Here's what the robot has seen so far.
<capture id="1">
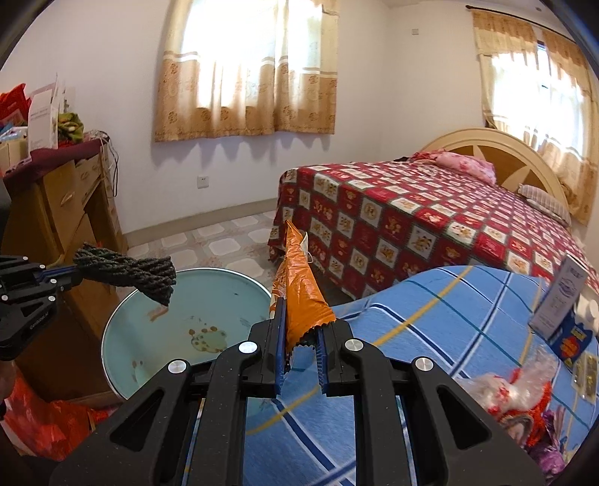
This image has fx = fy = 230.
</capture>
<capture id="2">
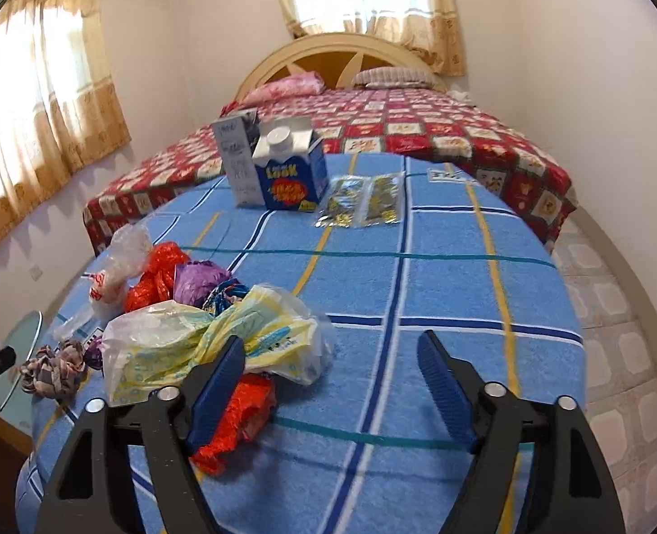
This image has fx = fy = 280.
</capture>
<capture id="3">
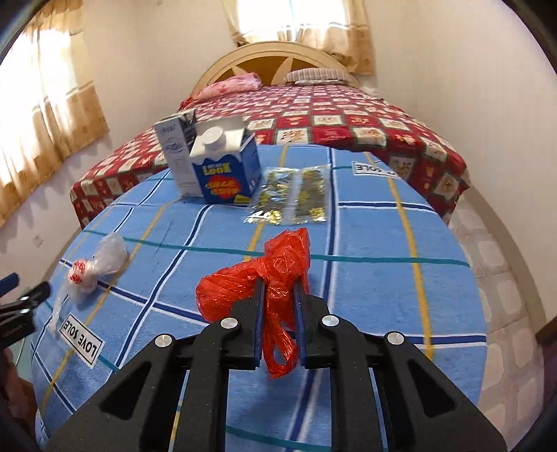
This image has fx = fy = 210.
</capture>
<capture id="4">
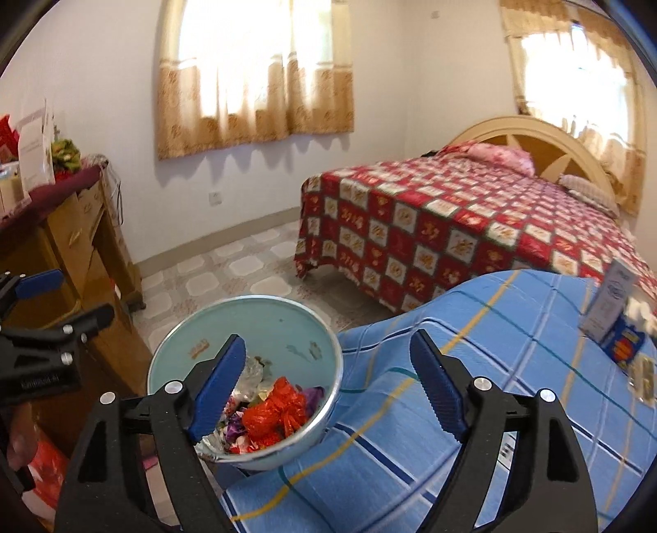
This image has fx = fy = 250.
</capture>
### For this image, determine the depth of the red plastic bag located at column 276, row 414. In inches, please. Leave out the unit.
10.3

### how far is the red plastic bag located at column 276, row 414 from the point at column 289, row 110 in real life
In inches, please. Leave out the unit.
69.7

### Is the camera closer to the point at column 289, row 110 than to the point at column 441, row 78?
Yes

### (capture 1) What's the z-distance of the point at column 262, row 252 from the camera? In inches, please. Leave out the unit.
56.9

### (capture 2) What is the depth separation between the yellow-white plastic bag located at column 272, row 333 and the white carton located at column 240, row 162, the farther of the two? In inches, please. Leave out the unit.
7.0

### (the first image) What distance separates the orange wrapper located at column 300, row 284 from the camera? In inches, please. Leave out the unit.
4.4

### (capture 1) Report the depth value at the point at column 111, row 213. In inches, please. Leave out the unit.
39.5

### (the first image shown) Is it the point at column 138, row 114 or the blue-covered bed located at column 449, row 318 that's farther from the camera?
point at column 138, row 114

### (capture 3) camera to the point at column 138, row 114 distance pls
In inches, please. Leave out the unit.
75.3

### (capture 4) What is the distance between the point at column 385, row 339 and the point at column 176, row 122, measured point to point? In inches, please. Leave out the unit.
58.9

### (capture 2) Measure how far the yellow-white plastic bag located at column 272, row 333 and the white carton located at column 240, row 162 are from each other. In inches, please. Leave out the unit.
10.4

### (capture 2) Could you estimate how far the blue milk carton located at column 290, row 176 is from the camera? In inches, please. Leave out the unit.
12.5

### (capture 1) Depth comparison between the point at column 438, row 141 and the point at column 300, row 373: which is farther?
point at column 438, row 141

